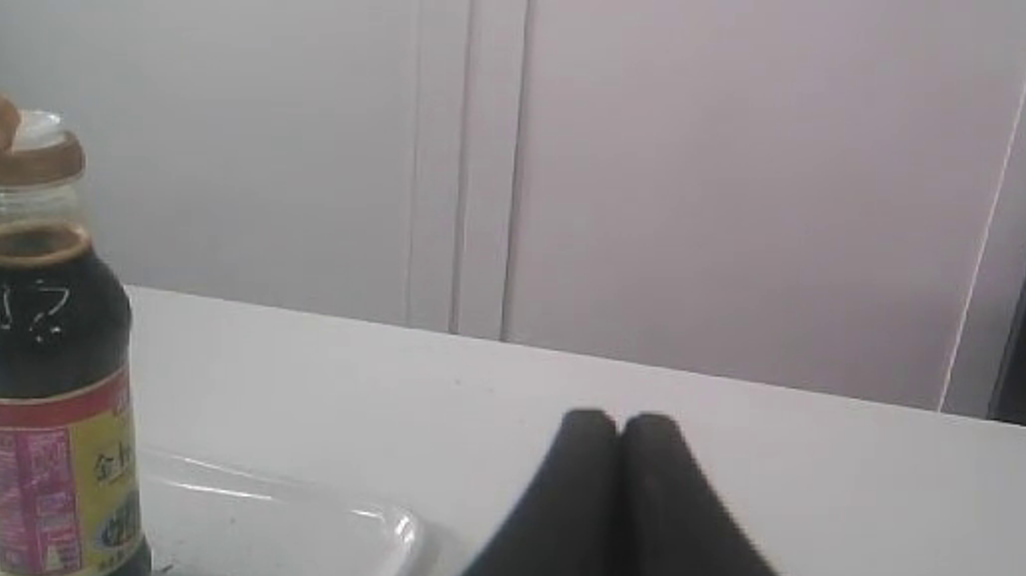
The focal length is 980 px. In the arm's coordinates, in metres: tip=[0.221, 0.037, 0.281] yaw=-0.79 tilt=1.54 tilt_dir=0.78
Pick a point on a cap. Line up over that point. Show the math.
Cap: at (28, 152)
Where the gripper would land: below the picture
Offset right in the picture ~ -0.213 m
Offset up in the picture ~ 0.257 m
Picture right, in the arm's axes = (cos(yaw), sin(yaw)) = (cos(-0.79), sin(-0.79)) = (0.704, -0.710)
Picture up, in the arm's axes = (-sin(yaw), cos(yaw)) = (0.710, 0.704)
Move = offset right * picture right + offset up * picture up = -0.213 * (0.704, -0.710) + 0.257 * (0.710, 0.704) = (0.033, 0.332) m
Target = tip + move = (0.221, 0.037) + (0.033, 0.332) = (0.254, 0.369) m
Length of the move = sqrt(0.033**2 + 0.332**2) = 0.334 m
Lined up to begin with (within 0.02 m)? 0.334 >= 0.02, so no
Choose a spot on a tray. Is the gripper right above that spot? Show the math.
Tray: at (285, 555)
Where the gripper would land: below the picture
Offset right in the picture ~ -0.149 m
Offset up in the picture ~ 0.311 m
Picture right, in the arm's axes = (cos(yaw), sin(yaw)) = (cos(-0.79), sin(-0.79)) = (0.704, -0.710)
Picture up, in the arm's axes = (-sin(yaw), cos(yaw)) = (0.710, 0.704)
Move = offset right * picture right + offset up * picture up = -0.149 * (0.704, -0.710) + 0.311 * (0.710, 0.704) = (0.116, 0.325) m
Target = tip + move = (0.221, 0.037) + (0.116, 0.325) = (0.337, 0.362) m
Length of the move = sqrt(0.116**2 + 0.325**2) = 0.345 m
Lined up (within 0.02 m)? 0.345 >= 0.02, so no
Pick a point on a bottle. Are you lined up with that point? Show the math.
Bottle: at (58, 427)
Where the gripper would land: below the picture
Offset right in the picture ~ -0.211 m
Offset up in the picture ~ 0.243 m
Picture right, in the arm's axes = (cos(yaw), sin(yaw)) = (cos(-0.79), sin(-0.79)) = (0.704, -0.710)
Picture up, in the arm's axes = (-sin(yaw), cos(yaw)) = (0.710, 0.704)
Move = offset right * picture right + offset up * picture up = -0.211 * (0.704, -0.710) + 0.243 * (0.710, 0.704) = (0.024, 0.321) m
Target = tip + move = (0.221, 0.037) + (0.024, 0.321) = (0.245, 0.358) m
Length of the move = sqrt(0.024**2 + 0.321**2) = 0.322 m
Lined up (within 0.02 m)? 0.322 >= 0.02, so no
